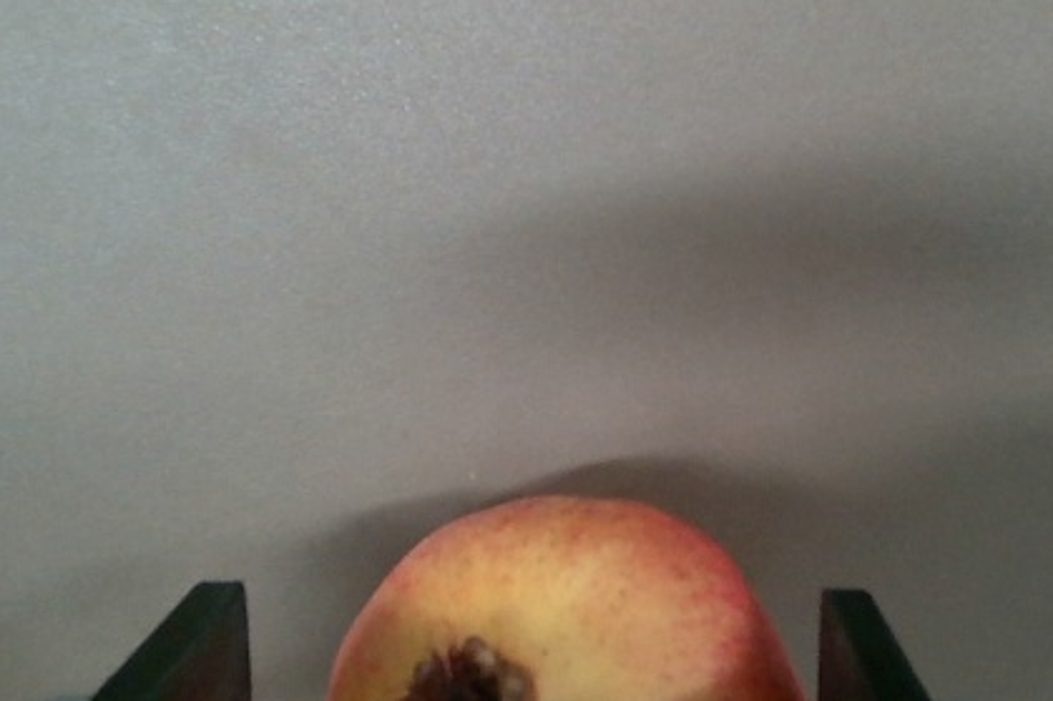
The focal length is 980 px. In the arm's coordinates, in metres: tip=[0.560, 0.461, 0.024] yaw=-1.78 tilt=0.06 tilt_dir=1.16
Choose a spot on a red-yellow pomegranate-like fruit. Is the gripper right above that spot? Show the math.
Red-yellow pomegranate-like fruit: pixel (564, 697)
Spot straight below the gripper: (542, 611)
Gap right in the picture ≈ 0.006 m
Gap up in the picture ≈ 0.004 m
Picture right, in the arm's axes = (cos(yaw), sin(yaw)) = (cos(-1.78), sin(-1.78)) = (-0.208, -0.978)
Picture up, in the arm's axes = (-sin(yaw), cos(yaw)) = (0.978, -0.208)
Move = gap right × picture right + gap up × picture up = 0.006 × (-0.208, -0.978) + 0.004 × (0.978, -0.208) = (0.003, -0.007) m
Goal = tip + move = (0.560, 0.461) + (0.003, -0.007) = (0.563, 0.454) m
Length of the move = √(0.003² + (-0.007)²) = 0.008 m
Lined up (within 0.02 m)? 0.008 < 0.02, so yes
